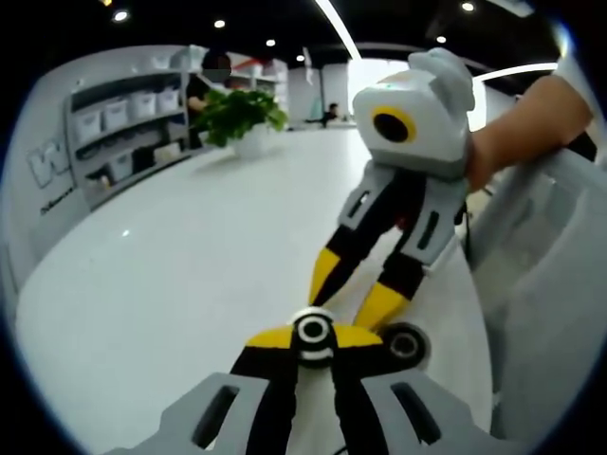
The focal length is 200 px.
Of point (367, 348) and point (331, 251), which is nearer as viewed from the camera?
point (367, 348)

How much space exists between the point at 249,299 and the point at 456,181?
0.613 ft

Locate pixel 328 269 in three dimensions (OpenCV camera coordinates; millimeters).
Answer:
(14, 26, 143)

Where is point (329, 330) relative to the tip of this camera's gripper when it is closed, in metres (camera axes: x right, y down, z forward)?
(0.009, 0.003, 0.002)

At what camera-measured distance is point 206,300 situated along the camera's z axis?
0.17m

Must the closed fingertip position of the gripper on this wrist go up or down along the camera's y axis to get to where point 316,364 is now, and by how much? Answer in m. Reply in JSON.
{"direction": "down", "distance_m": 0.026}

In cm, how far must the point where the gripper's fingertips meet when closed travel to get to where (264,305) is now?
6.2

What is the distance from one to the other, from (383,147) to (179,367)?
8.59 inches

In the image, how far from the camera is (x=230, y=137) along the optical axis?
63.5cm

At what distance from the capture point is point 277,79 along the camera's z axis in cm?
326.9

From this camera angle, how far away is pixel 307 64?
1.50 metres

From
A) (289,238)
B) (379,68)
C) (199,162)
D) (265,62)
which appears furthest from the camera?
(379,68)

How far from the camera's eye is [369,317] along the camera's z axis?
112mm

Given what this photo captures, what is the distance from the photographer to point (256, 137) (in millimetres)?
663

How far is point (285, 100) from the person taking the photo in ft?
12.37

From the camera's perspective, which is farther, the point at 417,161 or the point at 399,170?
the point at 399,170

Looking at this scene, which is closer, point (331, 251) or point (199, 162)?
point (331, 251)

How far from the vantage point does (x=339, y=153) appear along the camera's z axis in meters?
0.68

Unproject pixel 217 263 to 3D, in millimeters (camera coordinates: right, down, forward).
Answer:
(-104, 34, 212)

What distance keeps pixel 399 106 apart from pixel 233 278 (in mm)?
199

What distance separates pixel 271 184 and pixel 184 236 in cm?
21.9

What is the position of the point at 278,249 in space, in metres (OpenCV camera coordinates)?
(-0.035, 0.019, 0.227)

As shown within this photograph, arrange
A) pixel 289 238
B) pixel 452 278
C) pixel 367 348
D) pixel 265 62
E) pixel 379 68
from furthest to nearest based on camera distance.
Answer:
pixel 379 68, pixel 265 62, pixel 289 238, pixel 452 278, pixel 367 348

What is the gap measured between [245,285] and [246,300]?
19 millimetres

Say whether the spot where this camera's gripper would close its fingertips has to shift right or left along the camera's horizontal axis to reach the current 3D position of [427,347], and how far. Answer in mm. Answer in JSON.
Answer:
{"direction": "right", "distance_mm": 73}

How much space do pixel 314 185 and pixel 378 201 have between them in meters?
0.27

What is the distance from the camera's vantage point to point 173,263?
0.21m
